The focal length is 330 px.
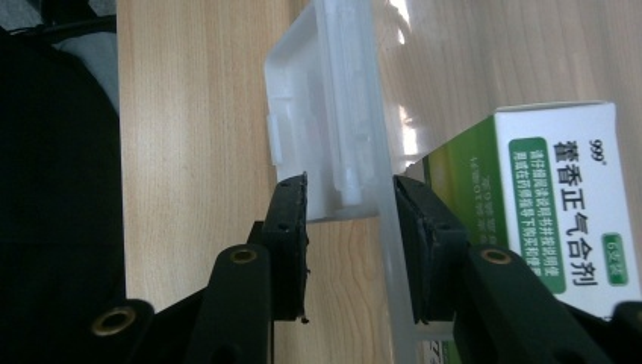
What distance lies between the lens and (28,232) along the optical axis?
21.1cm

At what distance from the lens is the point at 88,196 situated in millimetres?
236

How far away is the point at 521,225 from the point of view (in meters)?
0.076

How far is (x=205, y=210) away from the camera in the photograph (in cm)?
17.8

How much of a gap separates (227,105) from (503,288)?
16.4cm

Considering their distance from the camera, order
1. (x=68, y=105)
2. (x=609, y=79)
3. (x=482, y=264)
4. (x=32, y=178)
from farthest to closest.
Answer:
(x=68, y=105) > (x=32, y=178) > (x=609, y=79) > (x=482, y=264)

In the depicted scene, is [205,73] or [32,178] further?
[32,178]

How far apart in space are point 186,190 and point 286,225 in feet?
0.404

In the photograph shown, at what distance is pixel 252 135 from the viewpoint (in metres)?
0.181

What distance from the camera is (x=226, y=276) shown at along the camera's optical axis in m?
0.062

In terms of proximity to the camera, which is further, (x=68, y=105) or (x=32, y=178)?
(x=68, y=105)

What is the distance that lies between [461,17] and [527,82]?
0.051 meters

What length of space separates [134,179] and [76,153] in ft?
0.312

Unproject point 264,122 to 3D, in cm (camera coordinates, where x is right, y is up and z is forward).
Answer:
(-3.1, 3.3, 18.2)

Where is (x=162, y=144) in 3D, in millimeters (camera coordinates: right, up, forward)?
(-88, 20, 182)

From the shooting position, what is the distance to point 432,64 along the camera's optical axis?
0.592 feet

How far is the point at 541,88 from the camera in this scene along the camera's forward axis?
0.176m
